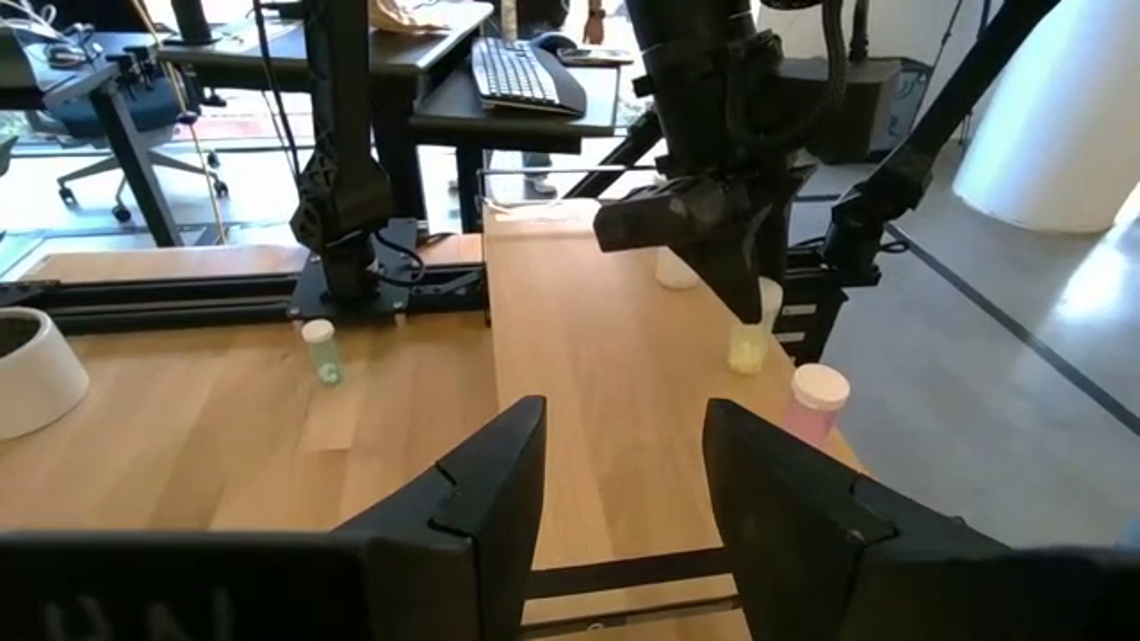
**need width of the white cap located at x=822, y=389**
approx. 2.7 cm

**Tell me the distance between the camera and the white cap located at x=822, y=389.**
approx. 27.9 cm

